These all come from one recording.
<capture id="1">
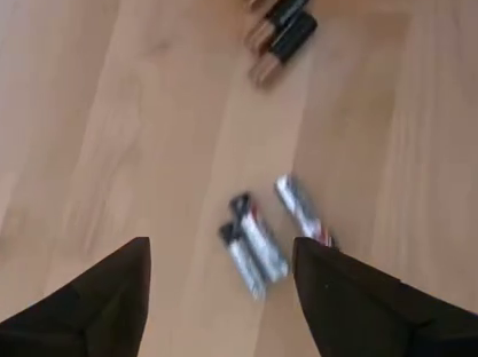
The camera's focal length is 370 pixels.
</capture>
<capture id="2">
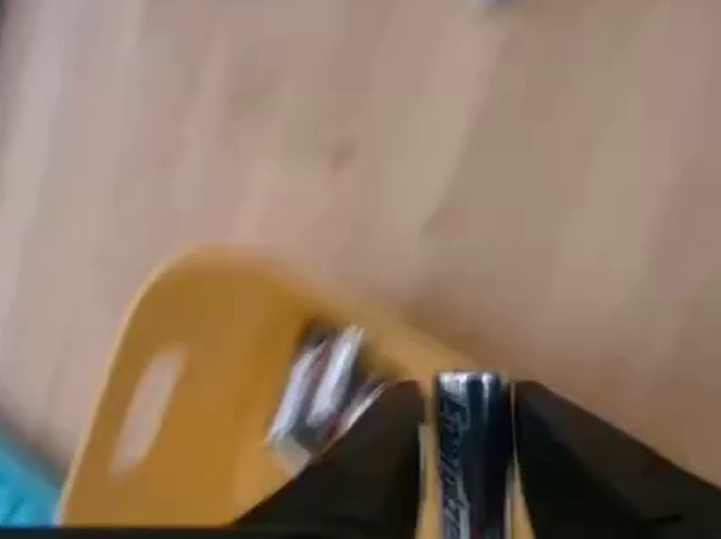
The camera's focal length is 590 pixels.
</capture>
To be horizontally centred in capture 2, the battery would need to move left.
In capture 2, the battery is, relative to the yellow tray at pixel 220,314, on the right.
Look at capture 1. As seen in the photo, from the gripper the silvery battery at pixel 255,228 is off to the right.
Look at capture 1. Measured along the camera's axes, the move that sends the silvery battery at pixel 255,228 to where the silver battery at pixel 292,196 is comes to 0.02 metres right, 0.02 metres up and 0.00 metres forward.
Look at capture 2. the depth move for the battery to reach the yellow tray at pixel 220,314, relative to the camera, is farther
